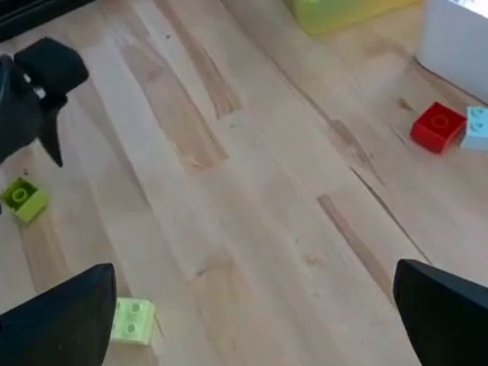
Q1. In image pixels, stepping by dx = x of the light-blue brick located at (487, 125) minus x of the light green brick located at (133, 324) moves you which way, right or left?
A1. Right

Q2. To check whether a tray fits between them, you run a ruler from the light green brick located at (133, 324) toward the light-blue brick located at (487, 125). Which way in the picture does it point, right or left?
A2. Right

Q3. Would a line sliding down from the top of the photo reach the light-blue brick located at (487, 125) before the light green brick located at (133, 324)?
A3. Yes

